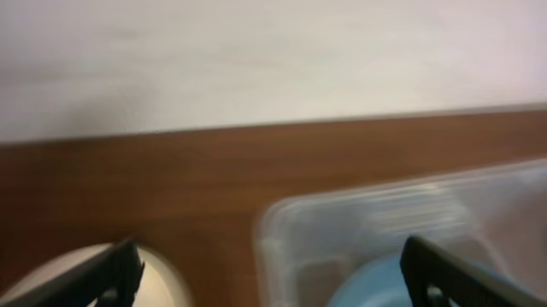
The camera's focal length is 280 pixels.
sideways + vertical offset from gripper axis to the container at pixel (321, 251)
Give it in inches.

Right by 2.1 inches / down by 6.5 inches.

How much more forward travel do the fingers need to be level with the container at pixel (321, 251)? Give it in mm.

163 millimetres.

